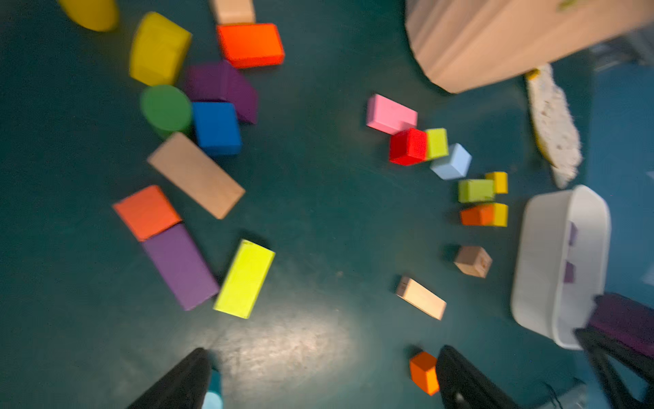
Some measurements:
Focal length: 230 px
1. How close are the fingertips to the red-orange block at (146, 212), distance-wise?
6.3 inches
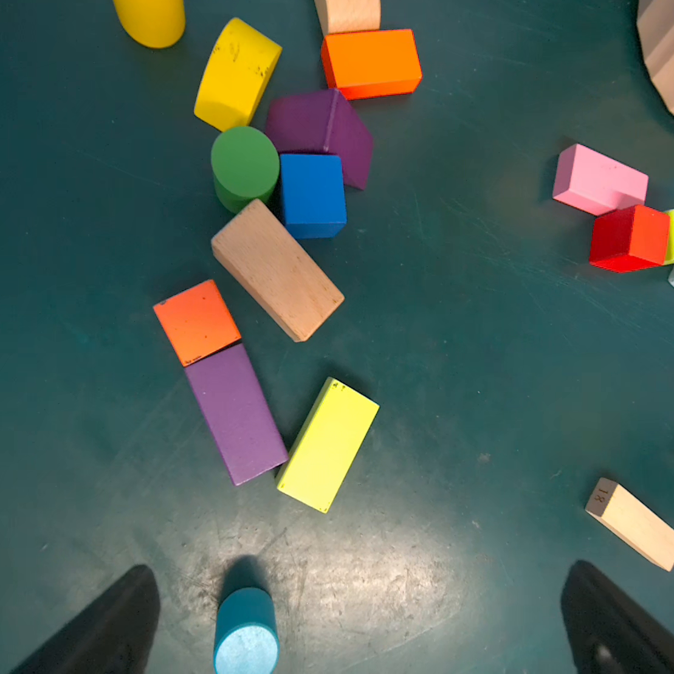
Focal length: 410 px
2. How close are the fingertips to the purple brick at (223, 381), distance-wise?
4.9 inches
